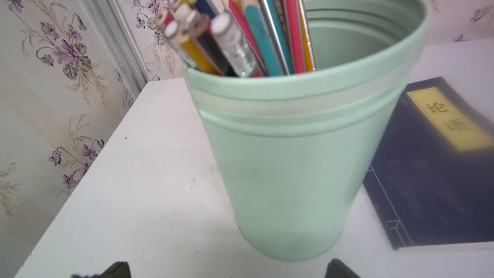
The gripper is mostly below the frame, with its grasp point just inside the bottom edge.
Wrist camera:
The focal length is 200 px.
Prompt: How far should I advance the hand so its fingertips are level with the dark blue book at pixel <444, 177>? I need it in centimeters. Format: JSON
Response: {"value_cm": 9}

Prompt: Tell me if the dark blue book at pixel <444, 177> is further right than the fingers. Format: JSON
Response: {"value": true}

